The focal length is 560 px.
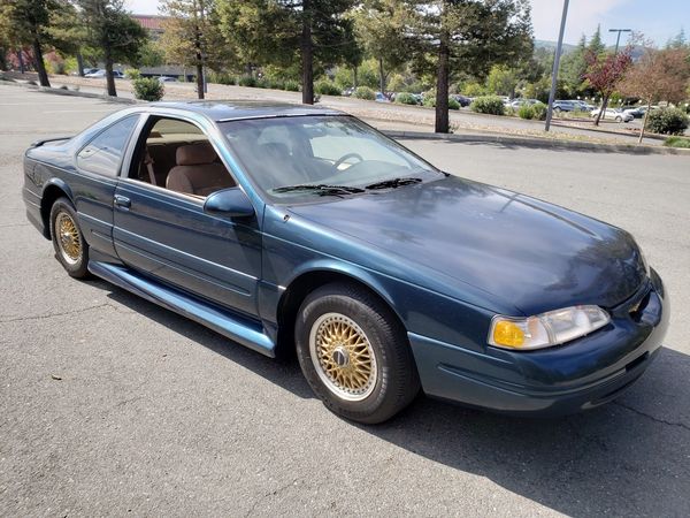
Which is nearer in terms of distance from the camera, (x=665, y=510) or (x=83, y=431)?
(x=665, y=510)

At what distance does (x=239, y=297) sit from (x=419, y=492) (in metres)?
1.46

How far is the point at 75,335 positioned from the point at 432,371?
8.52 feet

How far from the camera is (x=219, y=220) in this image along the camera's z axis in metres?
3.21

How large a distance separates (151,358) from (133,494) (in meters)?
1.24

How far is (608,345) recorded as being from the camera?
2.38 m

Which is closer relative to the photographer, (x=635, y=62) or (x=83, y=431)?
(x=83, y=431)

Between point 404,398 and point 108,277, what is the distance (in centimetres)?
263

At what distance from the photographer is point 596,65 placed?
98.8 feet

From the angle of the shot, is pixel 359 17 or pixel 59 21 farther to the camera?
pixel 59 21

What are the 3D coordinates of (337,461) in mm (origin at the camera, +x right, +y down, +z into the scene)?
(-35, 944, 2613)

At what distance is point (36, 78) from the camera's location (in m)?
47.7

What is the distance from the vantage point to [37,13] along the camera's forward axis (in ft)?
101

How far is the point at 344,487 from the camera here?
8.01ft

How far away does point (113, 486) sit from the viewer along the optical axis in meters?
2.43

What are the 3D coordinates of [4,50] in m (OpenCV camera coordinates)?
(-30.75, -18.82, 50.38)

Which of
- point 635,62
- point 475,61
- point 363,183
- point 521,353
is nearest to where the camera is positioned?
point 521,353

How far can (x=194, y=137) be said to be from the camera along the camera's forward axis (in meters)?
3.80

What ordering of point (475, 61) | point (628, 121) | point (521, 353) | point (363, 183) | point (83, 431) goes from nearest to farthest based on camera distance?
point (521, 353)
point (83, 431)
point (363, 183)
point (475, 61)
point (628, 121)

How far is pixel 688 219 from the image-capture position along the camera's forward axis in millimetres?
7422

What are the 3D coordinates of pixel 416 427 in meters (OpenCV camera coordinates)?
(0.37, 0.86, 2.87)

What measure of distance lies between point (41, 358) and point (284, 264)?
1.78 meters

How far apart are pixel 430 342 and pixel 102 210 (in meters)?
2.79
